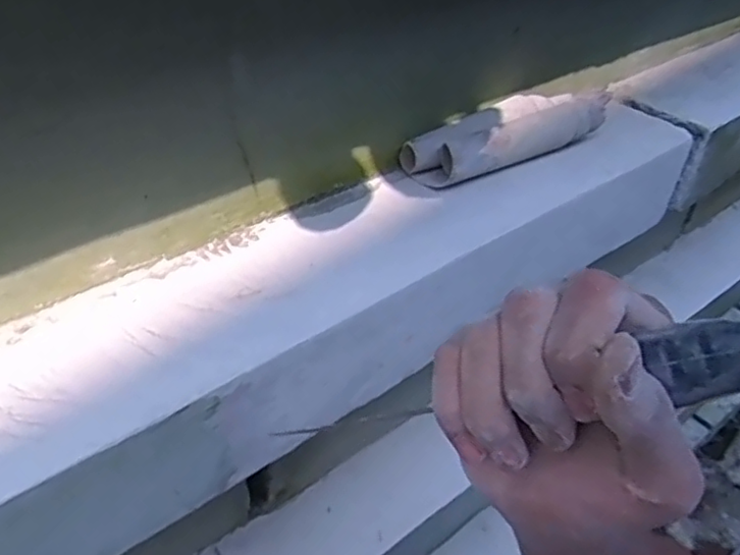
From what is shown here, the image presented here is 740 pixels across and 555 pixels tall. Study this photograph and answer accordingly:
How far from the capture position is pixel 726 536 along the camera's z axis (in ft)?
5.506

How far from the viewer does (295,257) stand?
347 millimetres

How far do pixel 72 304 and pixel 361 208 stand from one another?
0.161 metres

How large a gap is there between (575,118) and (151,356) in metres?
0.298

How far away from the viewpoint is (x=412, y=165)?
400 millimetres

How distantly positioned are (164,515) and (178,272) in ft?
0.372

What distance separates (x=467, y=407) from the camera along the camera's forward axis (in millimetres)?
225

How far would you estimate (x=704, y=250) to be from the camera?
2.781ft

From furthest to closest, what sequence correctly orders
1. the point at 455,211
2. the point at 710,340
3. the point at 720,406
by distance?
1. the point at 720,406
2. the point at 455,211
3. the point at 710,340

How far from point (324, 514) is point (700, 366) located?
41.3 cm

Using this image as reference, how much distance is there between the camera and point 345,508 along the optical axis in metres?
0.549

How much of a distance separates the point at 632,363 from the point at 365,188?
0.240 metres

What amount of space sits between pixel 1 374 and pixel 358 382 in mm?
168

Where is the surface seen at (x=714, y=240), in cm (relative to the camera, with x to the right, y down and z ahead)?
(44.6, -4.8, 85.6)

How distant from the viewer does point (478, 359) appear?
22.5 centimetres

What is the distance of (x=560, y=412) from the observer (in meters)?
0.213

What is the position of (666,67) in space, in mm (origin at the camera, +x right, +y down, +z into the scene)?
(244, -173, 536)

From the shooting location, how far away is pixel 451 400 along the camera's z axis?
0.229 meters

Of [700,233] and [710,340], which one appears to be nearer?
[710,340]

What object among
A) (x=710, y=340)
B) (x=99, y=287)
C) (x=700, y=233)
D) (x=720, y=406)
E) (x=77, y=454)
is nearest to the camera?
(x=710, y=340)

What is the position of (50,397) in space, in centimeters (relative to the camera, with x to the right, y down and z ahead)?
(-13.0, 4.9, 27.2)

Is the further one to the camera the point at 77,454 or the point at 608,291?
the point at 77,454

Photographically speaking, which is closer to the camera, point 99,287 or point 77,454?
point 77,454
